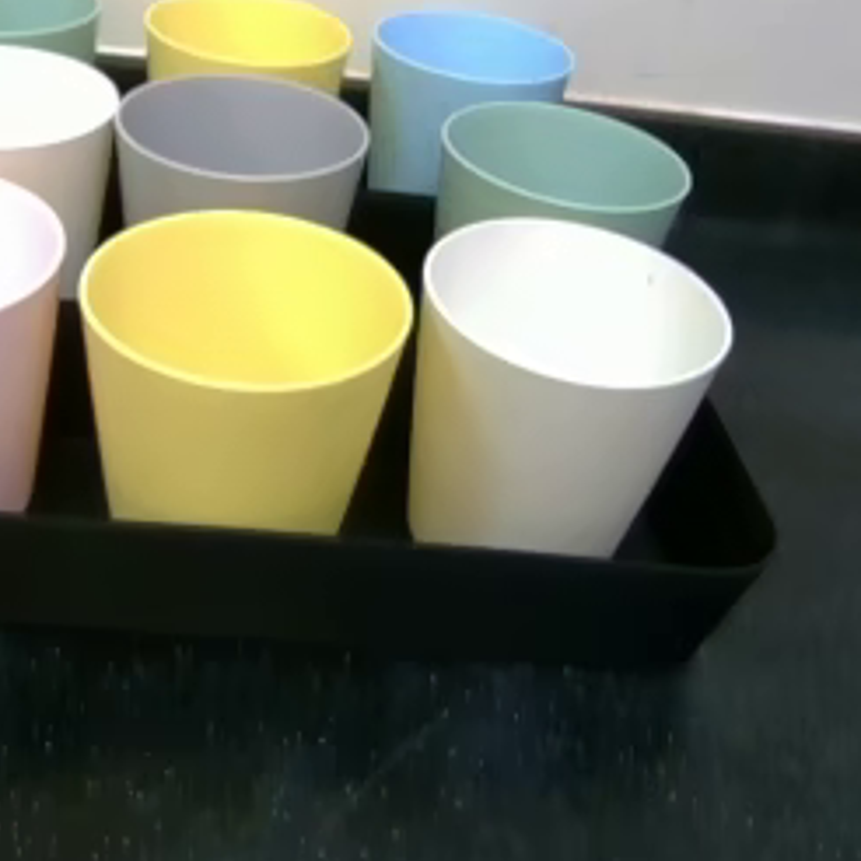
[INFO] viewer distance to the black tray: 10.3 in
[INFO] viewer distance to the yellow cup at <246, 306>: 11.3 in
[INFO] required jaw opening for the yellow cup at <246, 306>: 2.5 in
